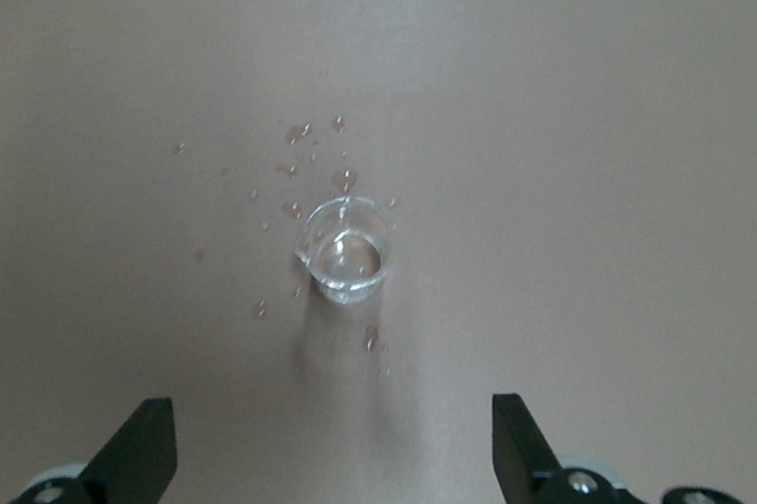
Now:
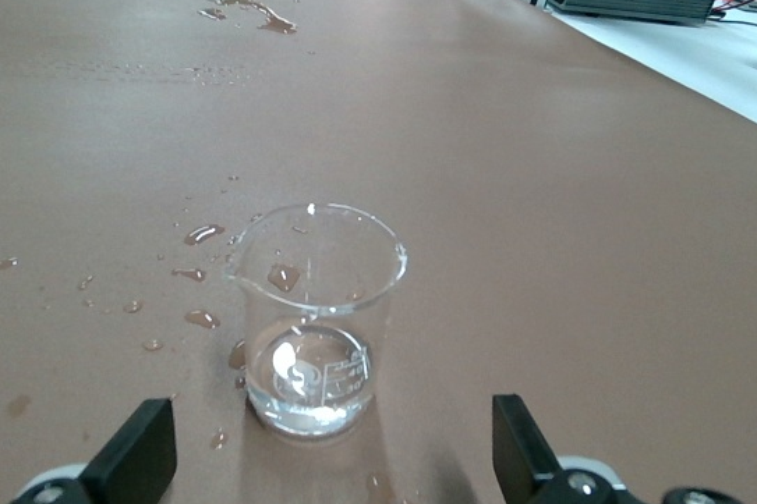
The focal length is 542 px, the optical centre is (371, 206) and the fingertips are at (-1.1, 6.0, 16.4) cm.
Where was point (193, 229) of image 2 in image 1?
[290, 127]
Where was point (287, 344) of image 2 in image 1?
[339, 241]
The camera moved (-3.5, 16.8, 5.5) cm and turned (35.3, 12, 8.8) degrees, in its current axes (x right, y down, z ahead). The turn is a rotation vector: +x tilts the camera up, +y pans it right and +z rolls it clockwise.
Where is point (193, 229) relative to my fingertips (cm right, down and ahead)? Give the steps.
Same point in image 1: (290, 127)
Lens distortion: small
With the camera's turn undone = (290, 127) rotated by (-35.3, -12, -8.8) degrees = (163, 516)
Disparity in y = 516 − 229 = 287 px
Pixels from centre = 516 − 206 = 310 px
Depth = (focal length × move down − pixels from centre × move ahead) ÷ disparity = (542 × 16.8 − 310 × 5.5) ÷ 287 = (9105.6 − 1705) ÷ 287 = 7400.6 ÷ 287 = 25.8 cm
Right of the camera = (x − centre x) × depth ÷ focal length = (193 − 371) × 25.8 ÷ 542 = -8.5 cm
Down from the camera = (y − centre y) × depth ÷ focal length = (229 − 206) × 25.8 ÷ 542 = 1.1 cm
Offset = (right, down, depth) − fingertips = (-8.5, 1.1, 25.8) − (-1.1, 6.0, 16.4) = (-7.4, -4.9, 9.4) cm
If I closed now, would that point be between the fingertips? no
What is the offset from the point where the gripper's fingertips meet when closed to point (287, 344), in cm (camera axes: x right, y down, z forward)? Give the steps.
Same point in image 1: (339, 241)
Lens distortion: small
With the camera's turn undone = (339, 241) rotated by (-35.3, -12, -8.8) degrees = (231, 674)
Disparity in y = 674 − 344 = 330 px
Pixels from centre = 674 − 206 = 468 px
Depth = (focal length × move down − pixels from centre × move ahead) ÷ disparity = (542 × 16.8 − 468 × 5.5) ÷ 330 = (9105.6 − 2574) ÷ 330 = 6531.6 ÷ 330 = 19.8 cm
Right of the camera = (x − centre x) × depth ÷ focal length = (287 − 371) × 19.8 ÷ 542 = -3.1 cm
Down from the camera = (y − centre y) × depth ÷ focal length = (344 − 206) × 19.8 ÷ 542 = 5.0 cm
Offset = (right, down, depth) − fingertips = (-3.1, 5.0, 19.8) − (-1.1, 6.0, 16.4) = (-2.0, -1.0, 3.4) cm
If I closed now, would that point be between the fingertips? no
